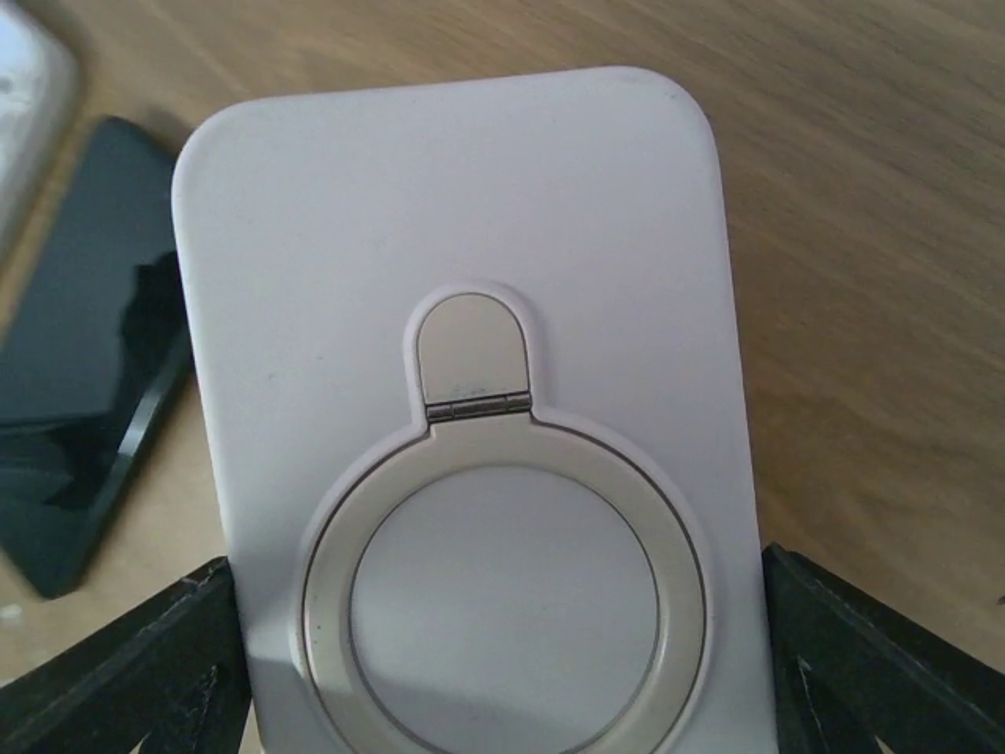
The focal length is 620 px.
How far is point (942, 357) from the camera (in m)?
0.118
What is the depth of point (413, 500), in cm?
8.1
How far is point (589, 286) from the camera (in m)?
0.083
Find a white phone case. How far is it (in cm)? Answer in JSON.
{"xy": [471, 283], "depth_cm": 8.2}
